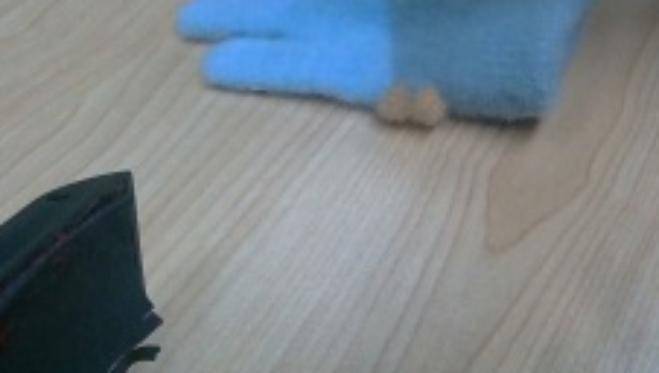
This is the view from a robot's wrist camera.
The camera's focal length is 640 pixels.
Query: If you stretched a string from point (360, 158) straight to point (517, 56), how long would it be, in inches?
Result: 2 in
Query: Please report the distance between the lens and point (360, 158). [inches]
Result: 7 in
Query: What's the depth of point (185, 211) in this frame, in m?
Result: 0.16 m
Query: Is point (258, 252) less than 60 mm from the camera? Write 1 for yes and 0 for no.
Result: 0
